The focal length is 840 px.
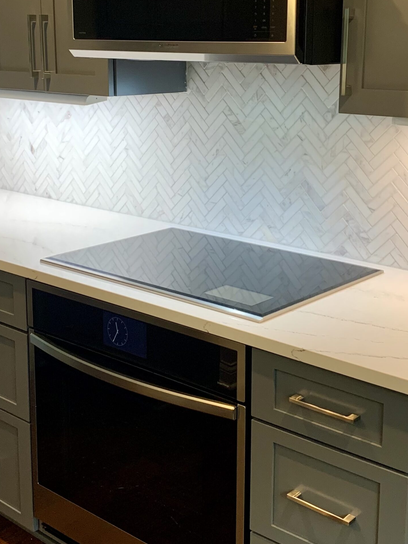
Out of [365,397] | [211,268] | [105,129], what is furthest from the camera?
[105,129]

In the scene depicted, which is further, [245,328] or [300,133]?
[300,133]

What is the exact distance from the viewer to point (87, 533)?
2418 millimetres

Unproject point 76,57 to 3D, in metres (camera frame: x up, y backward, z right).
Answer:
(0.66, -2.52, -0.39)

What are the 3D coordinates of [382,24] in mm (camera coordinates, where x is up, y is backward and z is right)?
(558, -1848, 402)

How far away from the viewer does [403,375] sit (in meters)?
1.62

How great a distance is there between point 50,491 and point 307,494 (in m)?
0.95

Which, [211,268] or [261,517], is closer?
[261,517]

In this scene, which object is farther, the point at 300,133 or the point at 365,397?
the point at 300,133

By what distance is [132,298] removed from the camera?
6.83 ft

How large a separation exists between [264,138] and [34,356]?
3.05 feet

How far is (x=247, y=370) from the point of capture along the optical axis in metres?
1.90

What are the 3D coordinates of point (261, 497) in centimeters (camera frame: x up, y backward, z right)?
(-50, -193, 13)

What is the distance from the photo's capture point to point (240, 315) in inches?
76.0

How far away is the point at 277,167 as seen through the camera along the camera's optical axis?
8.20ft

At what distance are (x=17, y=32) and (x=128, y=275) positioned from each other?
1015 millimetres

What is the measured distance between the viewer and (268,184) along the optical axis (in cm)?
254

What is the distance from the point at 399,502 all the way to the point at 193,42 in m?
1.15

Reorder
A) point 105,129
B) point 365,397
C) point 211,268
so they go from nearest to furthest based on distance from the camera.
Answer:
point 365,397, point 211,268, point 105,129

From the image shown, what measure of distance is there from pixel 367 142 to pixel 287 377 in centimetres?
79

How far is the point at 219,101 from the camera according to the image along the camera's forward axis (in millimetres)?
2593

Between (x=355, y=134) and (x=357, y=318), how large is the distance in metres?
0.62

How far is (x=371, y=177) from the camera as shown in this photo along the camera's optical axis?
2.31 metres
